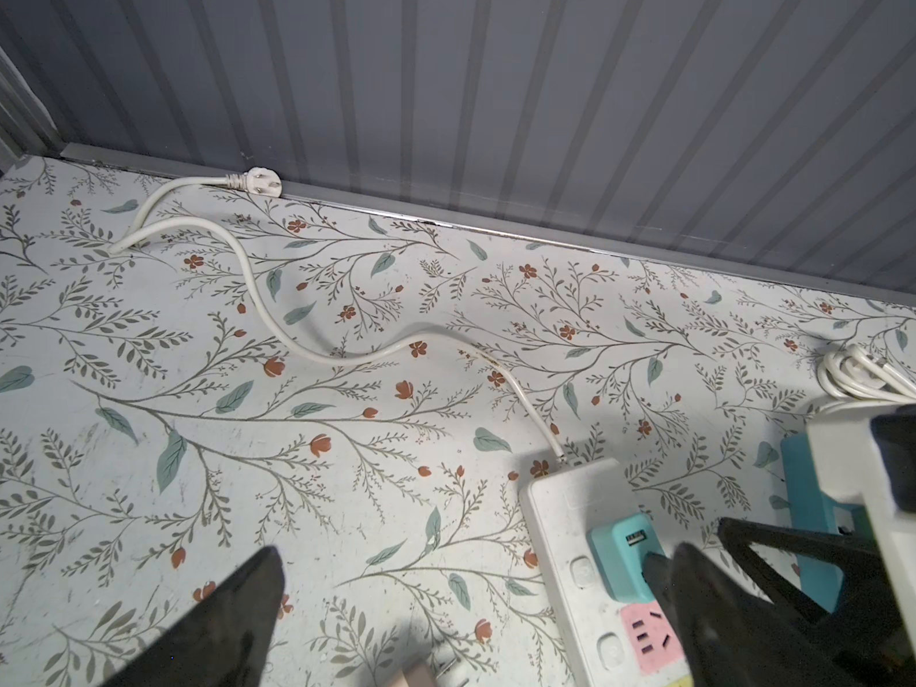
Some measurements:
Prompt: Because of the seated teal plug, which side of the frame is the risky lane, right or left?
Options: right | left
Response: right

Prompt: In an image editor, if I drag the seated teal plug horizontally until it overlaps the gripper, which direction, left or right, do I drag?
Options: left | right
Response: left

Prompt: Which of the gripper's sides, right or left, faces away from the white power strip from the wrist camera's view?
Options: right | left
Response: left

